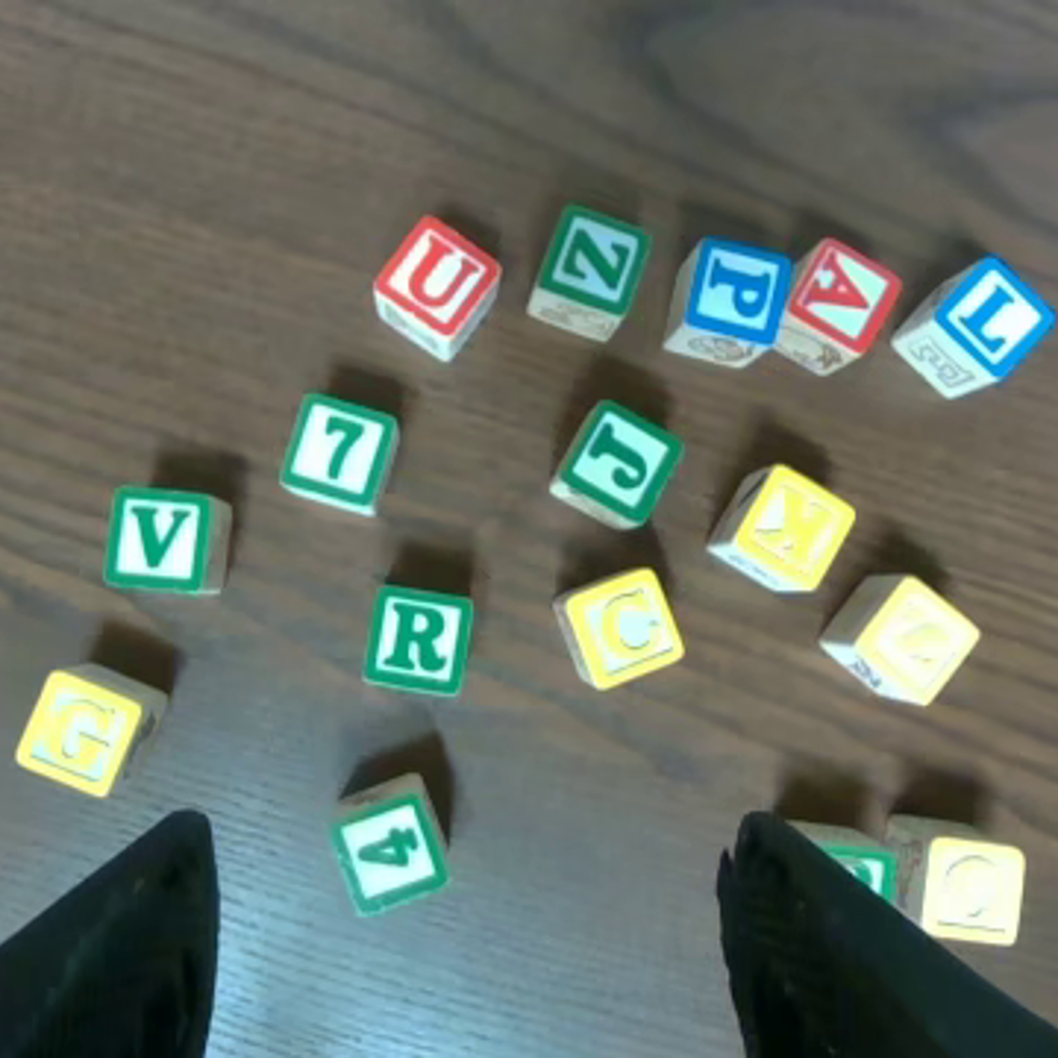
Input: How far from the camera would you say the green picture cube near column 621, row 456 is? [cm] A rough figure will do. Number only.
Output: 30
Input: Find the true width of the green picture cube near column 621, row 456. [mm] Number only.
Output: 32
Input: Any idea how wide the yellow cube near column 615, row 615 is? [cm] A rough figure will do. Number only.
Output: 3
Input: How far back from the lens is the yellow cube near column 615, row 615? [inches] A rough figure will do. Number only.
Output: 11
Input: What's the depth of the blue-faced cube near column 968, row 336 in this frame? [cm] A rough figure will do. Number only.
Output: 30
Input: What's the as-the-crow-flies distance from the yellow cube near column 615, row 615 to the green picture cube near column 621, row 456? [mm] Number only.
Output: 49
